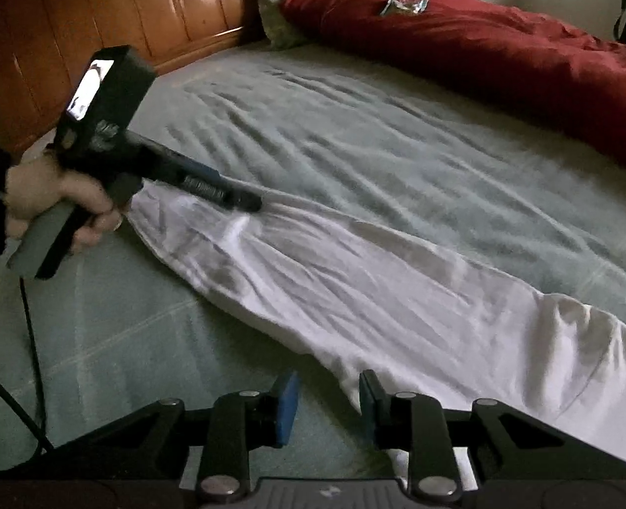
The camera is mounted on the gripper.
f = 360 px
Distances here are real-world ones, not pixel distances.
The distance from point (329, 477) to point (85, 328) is 219 mm.
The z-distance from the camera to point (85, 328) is 249 mm.
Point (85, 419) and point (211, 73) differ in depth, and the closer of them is point (85, 419).
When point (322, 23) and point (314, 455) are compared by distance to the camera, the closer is point (314, 455).
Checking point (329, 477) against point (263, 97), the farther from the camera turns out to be point (263, 97).
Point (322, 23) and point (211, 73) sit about 282 mm from each other.
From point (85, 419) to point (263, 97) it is 509 mm.
